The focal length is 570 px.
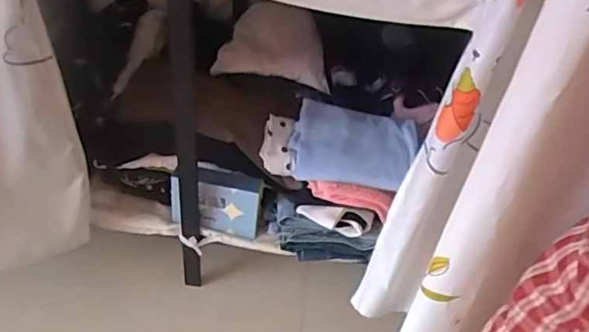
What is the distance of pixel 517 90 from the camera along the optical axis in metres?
0.568

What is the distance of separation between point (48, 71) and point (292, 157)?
0.376 meters

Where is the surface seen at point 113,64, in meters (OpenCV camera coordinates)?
(-0.337, -0.188, 1.057)

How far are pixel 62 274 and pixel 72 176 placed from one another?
262mm

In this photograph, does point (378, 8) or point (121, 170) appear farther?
point (121, 170)

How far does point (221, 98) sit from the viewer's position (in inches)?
38.10

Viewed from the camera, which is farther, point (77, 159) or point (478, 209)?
point (77, 159)

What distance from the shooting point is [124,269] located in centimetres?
103.6

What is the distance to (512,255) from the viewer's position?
726 millimetres

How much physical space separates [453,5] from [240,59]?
48.8 centimetres

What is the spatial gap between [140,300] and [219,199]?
0.263 metres

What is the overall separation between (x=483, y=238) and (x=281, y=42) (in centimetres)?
58.3

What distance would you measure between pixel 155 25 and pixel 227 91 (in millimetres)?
280

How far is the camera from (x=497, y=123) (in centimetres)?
59.4

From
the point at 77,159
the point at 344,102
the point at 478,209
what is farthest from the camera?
the point at 344,102

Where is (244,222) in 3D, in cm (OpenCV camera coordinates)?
(-8.3, 9.3, 93.4)

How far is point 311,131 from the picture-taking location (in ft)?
3.031

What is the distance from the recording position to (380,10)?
2.182 feet

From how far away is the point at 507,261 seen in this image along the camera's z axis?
73.1cm

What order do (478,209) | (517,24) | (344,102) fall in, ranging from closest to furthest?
(517,24)
(478,209)
(344,102)

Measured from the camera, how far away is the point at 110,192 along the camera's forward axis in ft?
3.225

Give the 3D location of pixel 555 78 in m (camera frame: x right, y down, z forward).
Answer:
(0.239, -0.080, 0.537)

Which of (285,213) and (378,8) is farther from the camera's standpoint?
(285,213)
